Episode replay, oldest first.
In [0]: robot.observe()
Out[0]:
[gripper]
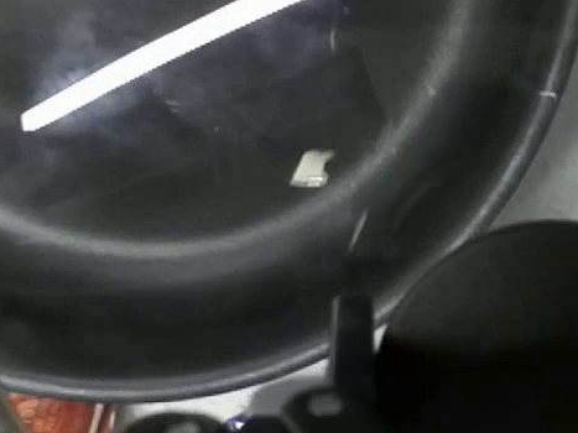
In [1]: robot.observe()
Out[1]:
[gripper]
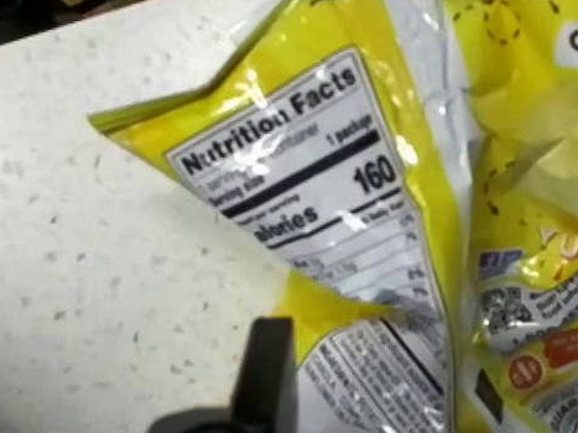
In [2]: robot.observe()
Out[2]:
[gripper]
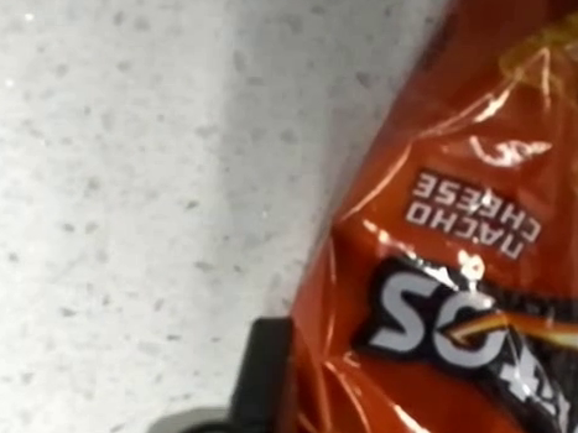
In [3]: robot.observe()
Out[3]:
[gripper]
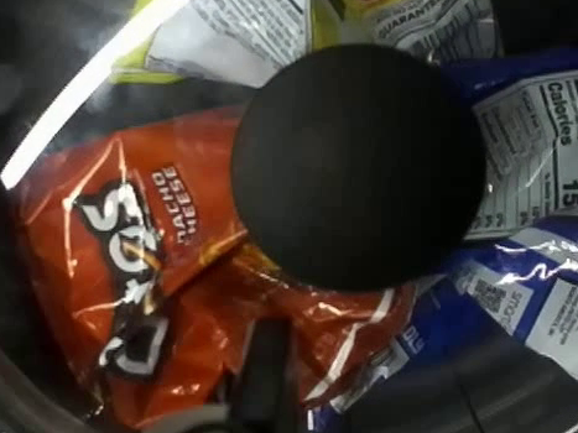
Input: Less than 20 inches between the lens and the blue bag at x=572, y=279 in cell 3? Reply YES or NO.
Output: YES.
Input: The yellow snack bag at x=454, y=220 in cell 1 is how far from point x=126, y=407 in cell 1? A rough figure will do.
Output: Around 5 inches.
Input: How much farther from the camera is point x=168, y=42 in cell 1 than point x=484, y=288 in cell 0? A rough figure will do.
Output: 4 inches.
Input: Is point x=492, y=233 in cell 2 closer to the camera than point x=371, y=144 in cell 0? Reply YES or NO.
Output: YES.
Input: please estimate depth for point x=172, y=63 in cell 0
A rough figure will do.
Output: Around 12 inches.
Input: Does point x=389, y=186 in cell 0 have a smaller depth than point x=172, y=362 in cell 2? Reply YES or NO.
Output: NO.
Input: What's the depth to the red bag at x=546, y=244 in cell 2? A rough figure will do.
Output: Around 6 inches.
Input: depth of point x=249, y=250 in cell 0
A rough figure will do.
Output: Around 12 inches.
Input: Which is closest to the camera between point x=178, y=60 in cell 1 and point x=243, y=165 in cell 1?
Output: Point x=243, y=165 in cell 1.
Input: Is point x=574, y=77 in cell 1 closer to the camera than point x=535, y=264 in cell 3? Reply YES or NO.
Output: YES.
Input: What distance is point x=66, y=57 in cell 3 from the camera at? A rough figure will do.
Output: Around 11 inches.
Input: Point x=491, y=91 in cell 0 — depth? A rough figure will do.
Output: Around 11 inches.
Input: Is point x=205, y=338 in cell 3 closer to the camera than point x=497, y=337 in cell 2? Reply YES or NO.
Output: NO.
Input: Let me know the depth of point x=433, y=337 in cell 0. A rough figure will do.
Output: Around 6 inches.
